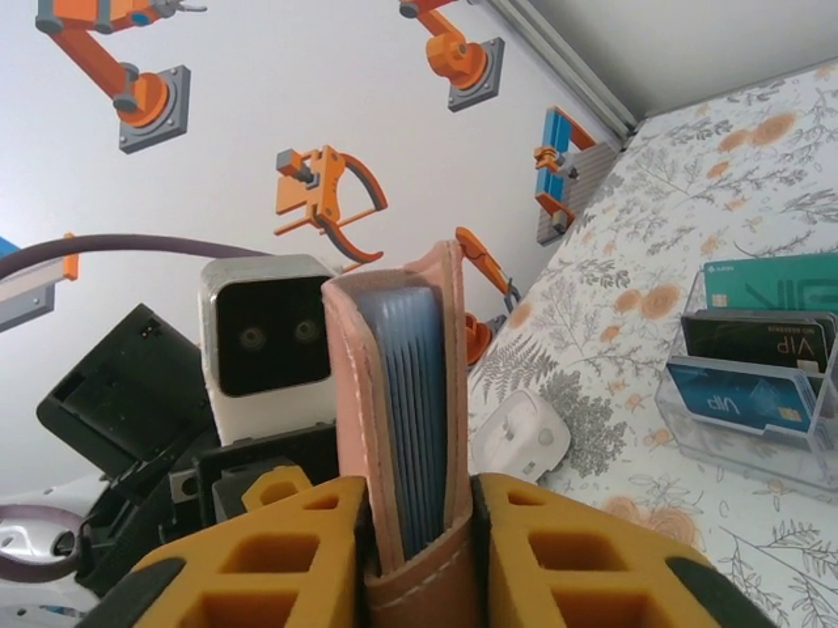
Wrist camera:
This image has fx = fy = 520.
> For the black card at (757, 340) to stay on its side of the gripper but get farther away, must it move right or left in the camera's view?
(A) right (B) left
(A)
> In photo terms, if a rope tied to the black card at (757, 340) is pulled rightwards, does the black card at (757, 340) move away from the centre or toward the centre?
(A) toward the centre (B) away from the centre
(B)
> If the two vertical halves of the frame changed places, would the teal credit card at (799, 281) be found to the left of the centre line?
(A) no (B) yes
(B)
